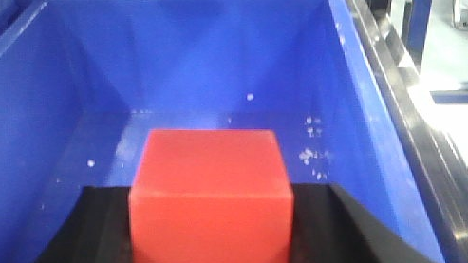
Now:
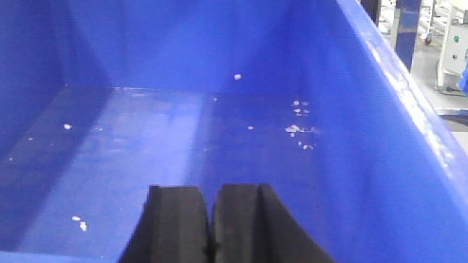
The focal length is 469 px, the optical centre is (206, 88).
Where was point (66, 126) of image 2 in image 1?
[90, 163]
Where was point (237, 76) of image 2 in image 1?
[250, 96]
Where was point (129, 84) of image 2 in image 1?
[145, 107]
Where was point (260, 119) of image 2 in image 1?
hidden
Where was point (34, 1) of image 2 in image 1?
[47, 45]
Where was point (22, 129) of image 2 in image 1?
[49, 172]
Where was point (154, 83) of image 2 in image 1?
[169, 105]
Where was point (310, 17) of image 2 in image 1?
[320, 45]
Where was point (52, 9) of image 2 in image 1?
[65, 45]
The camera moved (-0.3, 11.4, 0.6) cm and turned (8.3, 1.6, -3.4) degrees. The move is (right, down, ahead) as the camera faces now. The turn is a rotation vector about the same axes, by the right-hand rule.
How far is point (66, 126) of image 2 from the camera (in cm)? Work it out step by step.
Same point in image 1: (90, 163)
Lens distortion: small
Without the rotation = (90, 163) rotated by (-8.3, -1.6, 3.4) degrees = (65, 228)
Parallax in y = 228 − 126 = 102 px
Pixels from centre = 228 − 88 = 140 px
Depth = (focal length × move down − pixels from centre × move ahead) / parallax = (469 × 11.4 − 140 × 0.6) / 102 = (5346.6 − 84) / 102 = 5262.6 / 102 = 51.6 cm
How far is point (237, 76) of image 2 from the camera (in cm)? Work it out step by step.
Same point in image 1: (250, 96)
Lens distortion: small
Without the rotation = (250, 96) rotated by (-8.3, -1.6, 3.4) degrees = (235, 167)
Parallax in y = 167 − 76 = 91 px
Pixels from centre = 167 − 88 = 79 px
Depth = (focal length × move down − pixels from centre × move ahead) / parallax = (469 × 11.4 − 79 × 0.6) / 91 = (5346.6 − 47.4) / 91 = 5299.2 / 91 = 58.2 cm
